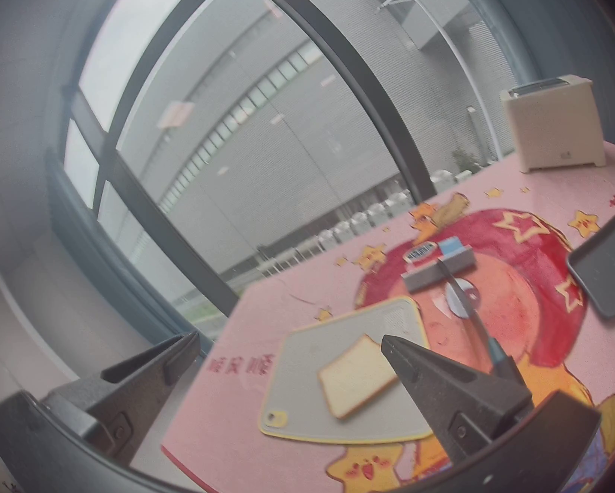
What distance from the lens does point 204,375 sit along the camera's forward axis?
0.41 m

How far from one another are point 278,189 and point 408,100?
69.4cm

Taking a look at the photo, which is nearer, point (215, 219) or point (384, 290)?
point (384, 290)

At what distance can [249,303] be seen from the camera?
59.3 cm

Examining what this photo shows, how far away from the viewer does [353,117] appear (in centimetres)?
69.4

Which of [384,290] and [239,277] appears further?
[239,277]

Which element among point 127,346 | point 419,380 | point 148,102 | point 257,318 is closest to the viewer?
point 419,380

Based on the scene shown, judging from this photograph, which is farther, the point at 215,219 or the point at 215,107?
the point at 215,219

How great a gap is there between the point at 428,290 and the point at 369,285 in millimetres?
112

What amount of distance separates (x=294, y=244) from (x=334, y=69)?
867mm

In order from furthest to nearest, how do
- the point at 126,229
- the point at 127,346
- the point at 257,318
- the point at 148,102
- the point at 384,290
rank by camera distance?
1. the point at 127,346
2. the point at 126,229
3. the point at 148,102
4. the point at 257,318
5. the point at 384,290

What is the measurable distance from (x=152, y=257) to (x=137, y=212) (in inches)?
23.29

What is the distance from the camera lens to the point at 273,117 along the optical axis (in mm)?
739

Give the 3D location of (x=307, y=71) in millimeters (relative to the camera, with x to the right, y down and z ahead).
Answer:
(16, -699, 611)

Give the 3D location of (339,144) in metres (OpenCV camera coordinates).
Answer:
(0.144, -0.432, 0.769)

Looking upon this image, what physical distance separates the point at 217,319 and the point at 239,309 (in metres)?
1.47

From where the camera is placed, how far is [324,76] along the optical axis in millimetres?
615

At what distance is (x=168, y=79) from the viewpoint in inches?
25.51

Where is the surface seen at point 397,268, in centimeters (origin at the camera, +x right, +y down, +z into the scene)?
(16.8, 4.1, 34.9)

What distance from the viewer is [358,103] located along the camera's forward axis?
2.165 feet

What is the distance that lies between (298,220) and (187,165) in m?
0.71

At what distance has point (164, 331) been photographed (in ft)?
5.00

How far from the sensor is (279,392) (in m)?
0.27
